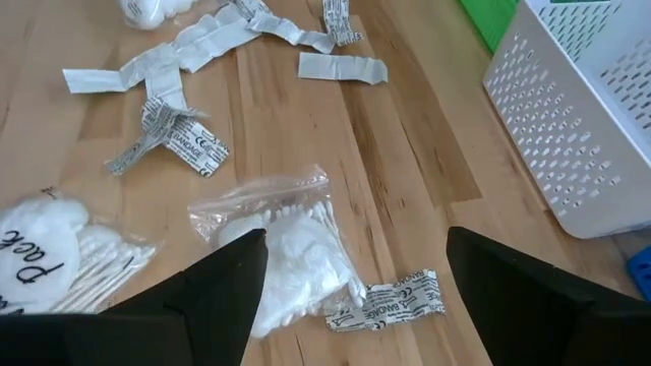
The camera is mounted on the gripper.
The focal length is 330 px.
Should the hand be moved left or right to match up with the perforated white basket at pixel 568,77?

right

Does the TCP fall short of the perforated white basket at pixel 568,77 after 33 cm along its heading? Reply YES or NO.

NO

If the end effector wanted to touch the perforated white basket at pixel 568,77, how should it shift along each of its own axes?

right 14.8 cm; up 4.5 cm; forward 13.4 cm

